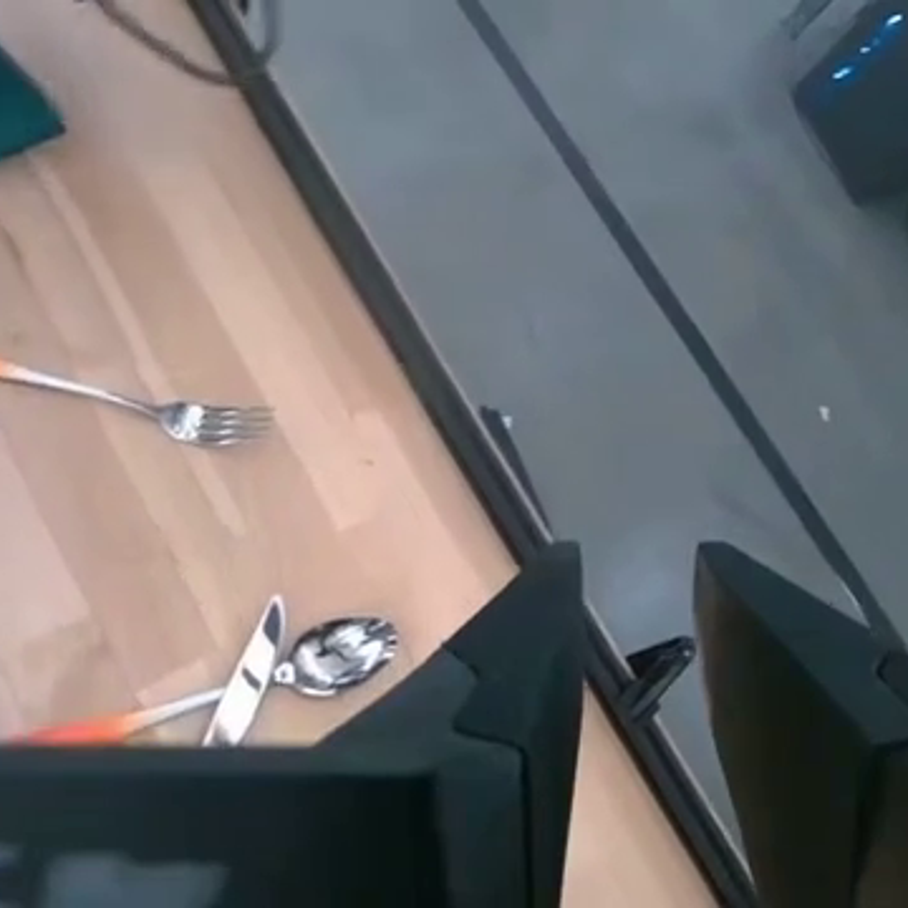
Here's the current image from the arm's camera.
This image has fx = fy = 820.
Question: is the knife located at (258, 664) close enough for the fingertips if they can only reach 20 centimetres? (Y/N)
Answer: N.

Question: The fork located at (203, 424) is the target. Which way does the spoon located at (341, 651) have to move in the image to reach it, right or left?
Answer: Left.

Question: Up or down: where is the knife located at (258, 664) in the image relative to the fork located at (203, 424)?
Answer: Down.

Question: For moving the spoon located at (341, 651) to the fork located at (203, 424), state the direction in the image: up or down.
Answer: Up.

